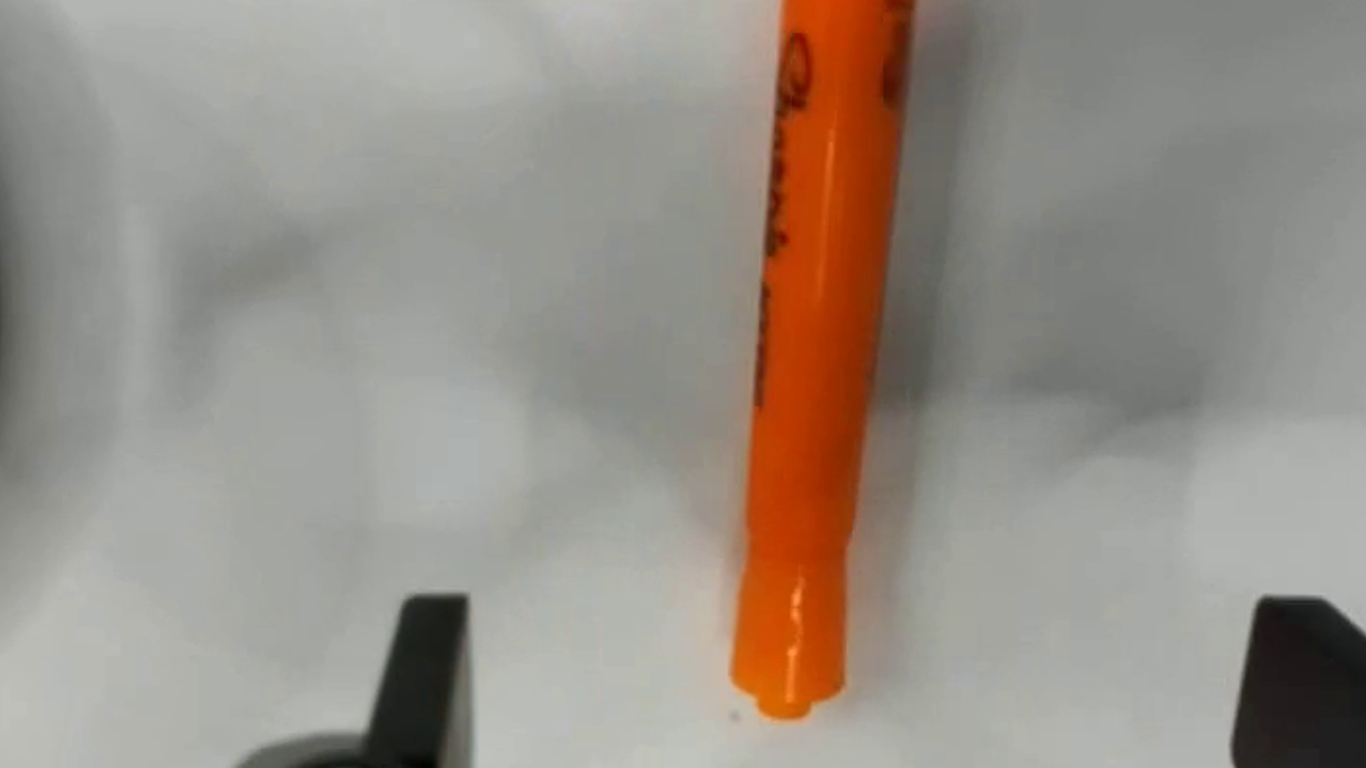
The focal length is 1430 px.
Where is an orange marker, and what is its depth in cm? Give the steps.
Position in the image: (831, 232)
Edges: (759, 305), (881, 315)
Apparent size = √((881 − 759)² + (315 − 305)²) = 122 px
Real size ≈ 1.7 cm
Distance = focal length × real size ÷ apparent size = 1430 × 1.7 ÷ 122 = 19.9 cm
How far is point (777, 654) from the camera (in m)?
0.222
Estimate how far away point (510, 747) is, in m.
0.257
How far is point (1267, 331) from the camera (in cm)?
20.9
